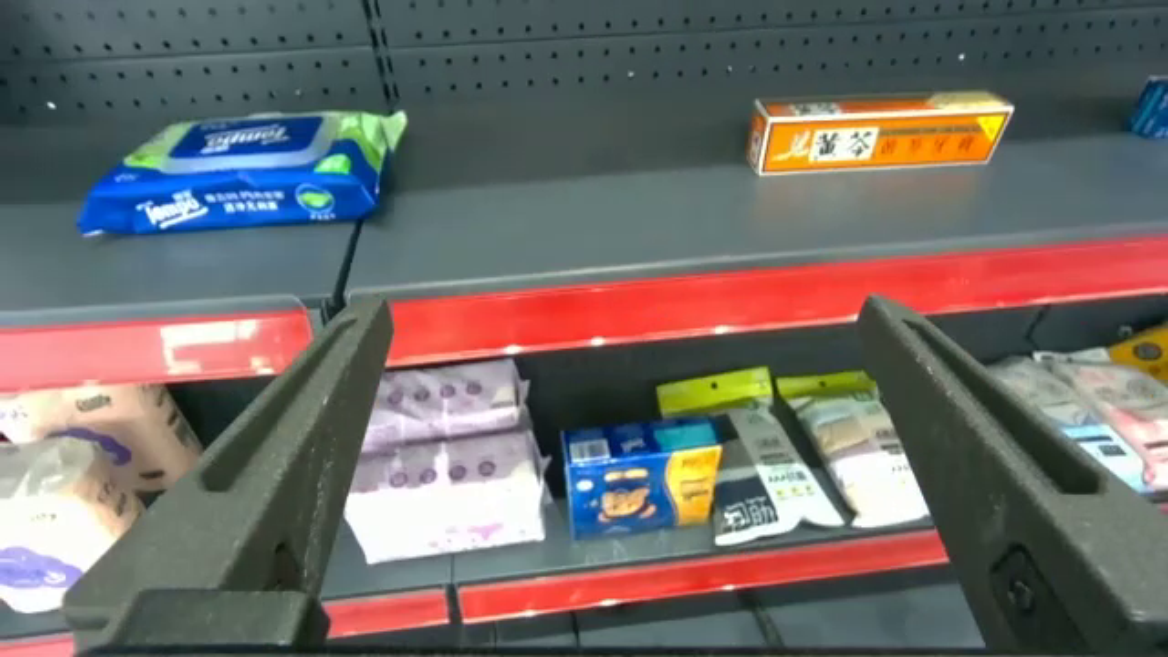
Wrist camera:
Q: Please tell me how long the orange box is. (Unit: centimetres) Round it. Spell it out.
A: Nineteen centimetres
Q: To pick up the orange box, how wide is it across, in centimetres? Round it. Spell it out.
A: Five centimetres
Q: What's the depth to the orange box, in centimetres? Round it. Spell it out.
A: Forty-five centimetres
